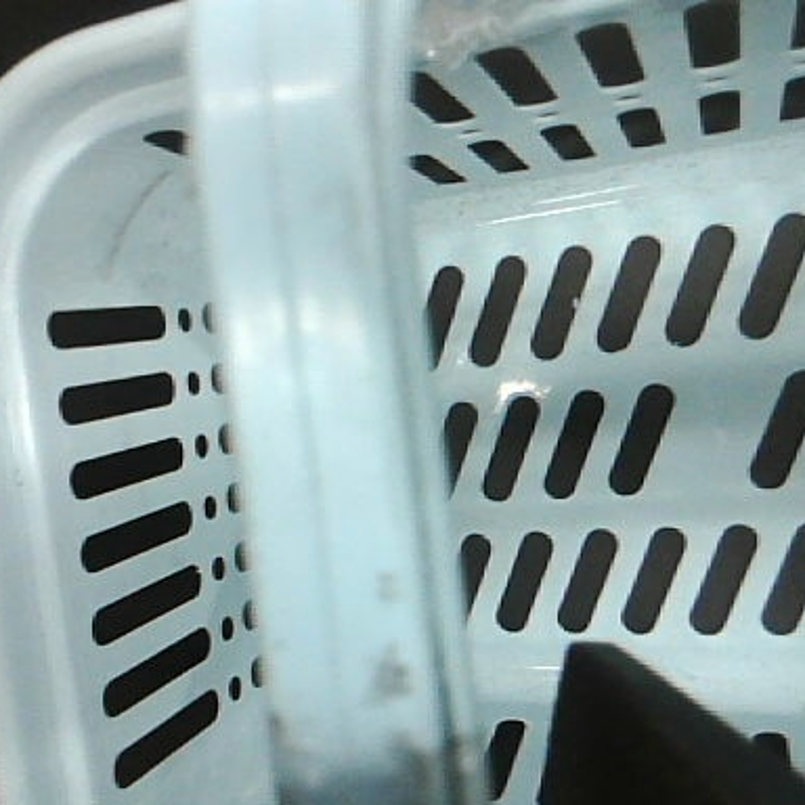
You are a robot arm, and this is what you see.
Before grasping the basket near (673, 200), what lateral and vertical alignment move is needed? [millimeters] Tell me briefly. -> Shift 113 mm to the right and 34 mm up.
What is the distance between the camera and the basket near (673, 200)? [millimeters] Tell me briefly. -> The basket near (673, 200) sits about 275 mm away.
